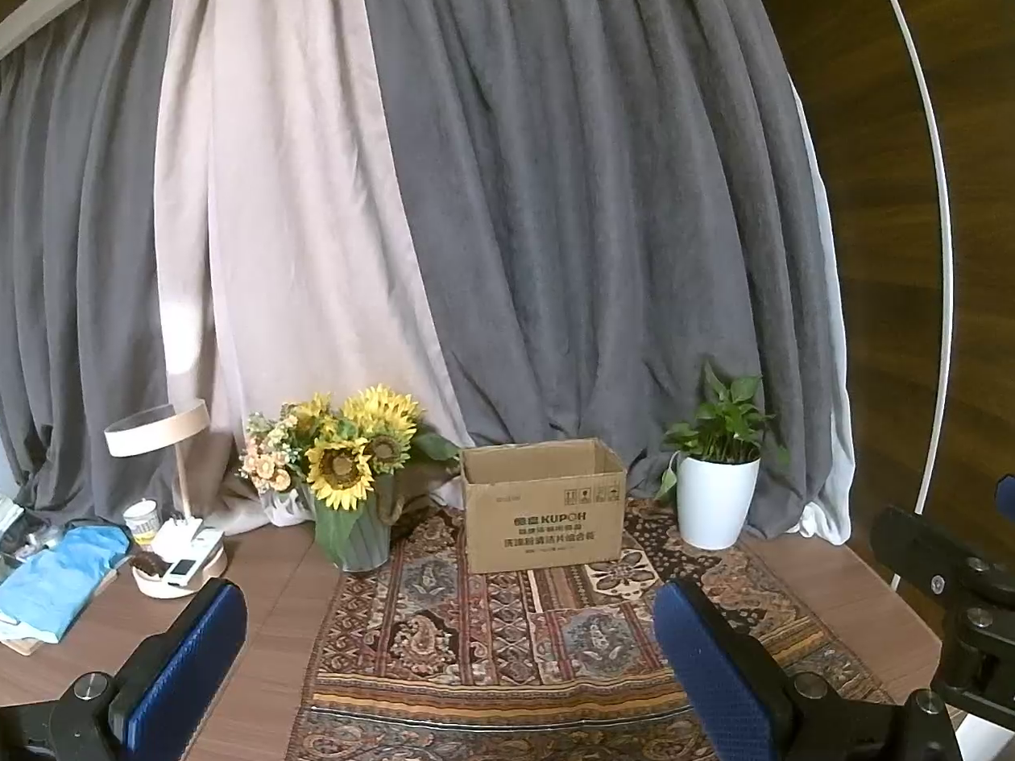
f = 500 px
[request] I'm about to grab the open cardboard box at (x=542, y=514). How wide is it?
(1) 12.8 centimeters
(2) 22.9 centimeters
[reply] 2
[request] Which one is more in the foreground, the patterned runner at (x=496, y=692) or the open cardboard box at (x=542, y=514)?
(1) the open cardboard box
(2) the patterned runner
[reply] 2
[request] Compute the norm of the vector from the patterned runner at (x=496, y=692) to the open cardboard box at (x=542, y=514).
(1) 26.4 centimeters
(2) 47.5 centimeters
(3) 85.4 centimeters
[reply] 1
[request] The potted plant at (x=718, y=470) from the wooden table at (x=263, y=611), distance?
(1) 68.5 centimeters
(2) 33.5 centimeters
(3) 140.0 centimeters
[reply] 1
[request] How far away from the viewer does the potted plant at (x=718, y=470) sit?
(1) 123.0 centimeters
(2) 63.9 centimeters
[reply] 2
